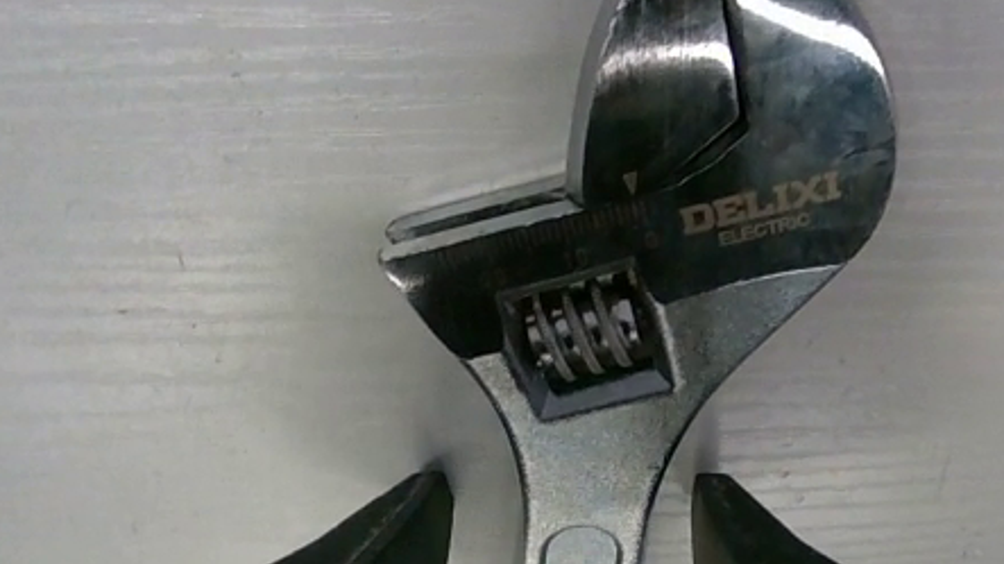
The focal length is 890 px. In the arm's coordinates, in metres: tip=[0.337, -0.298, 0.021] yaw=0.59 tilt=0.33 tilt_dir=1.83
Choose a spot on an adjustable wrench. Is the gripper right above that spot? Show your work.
Adjustable wrench: pixel (601, 295)
Going straight down, the gripper lands at: (567, 488)
Offset right in the picture ≈ 0.005 m
Offset up in the picture ≈ 0.043 m
Picture right, in the arm's axes = (cos(yaw), sin(yaw)) = (cos(0.59), sin(0.59)) = (0.831, 0.556)
Picture up, in the arm's axes = (-sin(yaw), cos(yaw)) = (-0.556, 0.831)
Move = offset right * picture right + offset up * picture up = 0.005 * (0.831, 0.556) + 0.043 * (-0.556, 0.831) = (-0.020, 0.039) m
Goal = tip + move = (0.337, -0.298) + (-0.020, 0.039) = (0.317, -0.259) m
Length of the move = sqrt((-0.020)^2 + 0.039^2) = 0.044 m
Lined up (within 0.02 m)? 0.044 >= 0.02, so no
